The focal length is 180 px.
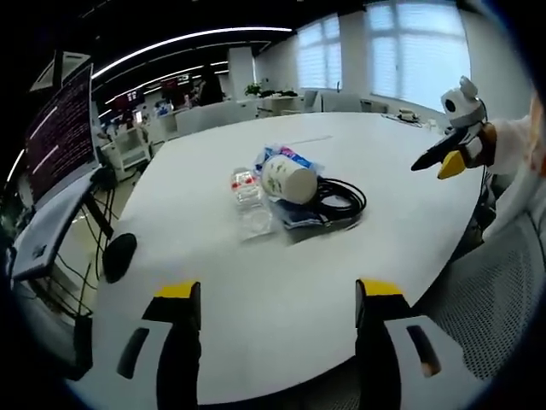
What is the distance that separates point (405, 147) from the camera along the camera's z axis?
599 mm

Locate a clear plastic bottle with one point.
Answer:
(249,203)

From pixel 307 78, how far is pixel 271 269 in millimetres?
4666

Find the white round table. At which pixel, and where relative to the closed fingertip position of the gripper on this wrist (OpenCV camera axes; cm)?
(392, 137), offset (56.7, -37.4, 59.0)

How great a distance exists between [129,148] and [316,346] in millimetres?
2776

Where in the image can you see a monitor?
(55, 128)

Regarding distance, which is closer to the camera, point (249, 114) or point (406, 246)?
point (406, 246)

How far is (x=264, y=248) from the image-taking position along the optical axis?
9.99 inches

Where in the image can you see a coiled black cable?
[339,197]

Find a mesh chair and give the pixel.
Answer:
[499, 299]

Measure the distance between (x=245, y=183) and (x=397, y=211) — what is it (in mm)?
290

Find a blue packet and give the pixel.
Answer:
(299, 160)

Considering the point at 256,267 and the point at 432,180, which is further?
the point at 432,180

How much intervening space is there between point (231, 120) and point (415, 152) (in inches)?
43.92

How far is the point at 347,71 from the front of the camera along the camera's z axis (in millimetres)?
2482

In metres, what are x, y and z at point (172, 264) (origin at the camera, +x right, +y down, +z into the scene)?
(-0.161, 0.094, 0.231)

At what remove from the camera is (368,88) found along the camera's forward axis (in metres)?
2.268

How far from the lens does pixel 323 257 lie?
9.19 inches

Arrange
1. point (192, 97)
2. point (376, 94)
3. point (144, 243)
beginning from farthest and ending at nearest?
point (192, 97), point (376, 94), point (144, 243)

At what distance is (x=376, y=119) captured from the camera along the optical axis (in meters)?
1.098

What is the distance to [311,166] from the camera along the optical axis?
334 millimetres

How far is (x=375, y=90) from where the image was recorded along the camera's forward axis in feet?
7.115

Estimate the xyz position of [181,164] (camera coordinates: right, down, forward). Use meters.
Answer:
(-0.338, -0.135, 0.556)
